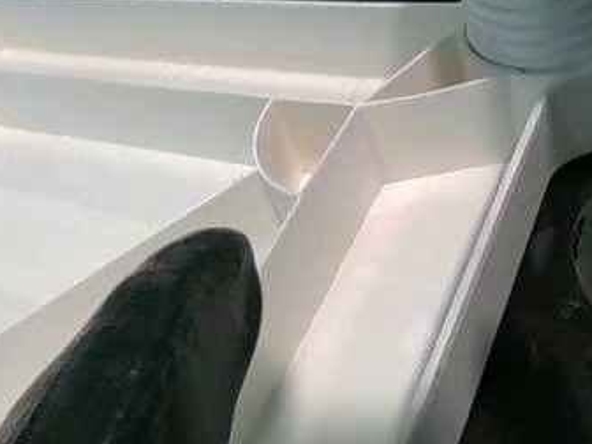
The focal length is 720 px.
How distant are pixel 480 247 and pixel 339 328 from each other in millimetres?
39

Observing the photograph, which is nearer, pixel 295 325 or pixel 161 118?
pixel 295 325

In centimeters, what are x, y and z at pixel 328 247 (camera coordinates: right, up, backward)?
(0.9, -0.6, -18.0)

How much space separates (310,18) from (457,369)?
13.1 centimetres

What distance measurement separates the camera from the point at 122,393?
66 mm

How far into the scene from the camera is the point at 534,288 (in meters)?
0.175

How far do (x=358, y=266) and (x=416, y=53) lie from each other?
0.073m

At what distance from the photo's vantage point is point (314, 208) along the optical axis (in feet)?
0.573

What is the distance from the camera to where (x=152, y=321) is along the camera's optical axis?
2.92 inches

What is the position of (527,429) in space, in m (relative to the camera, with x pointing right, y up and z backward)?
(0.050, -0.045, -0.154)

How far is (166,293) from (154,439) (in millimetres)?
18

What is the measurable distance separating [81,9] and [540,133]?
19.1 centimetres

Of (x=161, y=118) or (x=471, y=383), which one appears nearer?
(x=471, y=383)

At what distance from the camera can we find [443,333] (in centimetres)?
14.2

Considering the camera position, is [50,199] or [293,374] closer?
[293,374]

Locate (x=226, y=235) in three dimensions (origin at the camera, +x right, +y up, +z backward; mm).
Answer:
(-9, -2, -101)

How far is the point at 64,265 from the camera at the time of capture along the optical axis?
8.85 inches

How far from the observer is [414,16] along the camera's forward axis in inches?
8.01

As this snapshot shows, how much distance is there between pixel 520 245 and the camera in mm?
168

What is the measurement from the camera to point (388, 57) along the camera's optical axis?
0.220 m

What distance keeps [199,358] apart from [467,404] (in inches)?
3.52
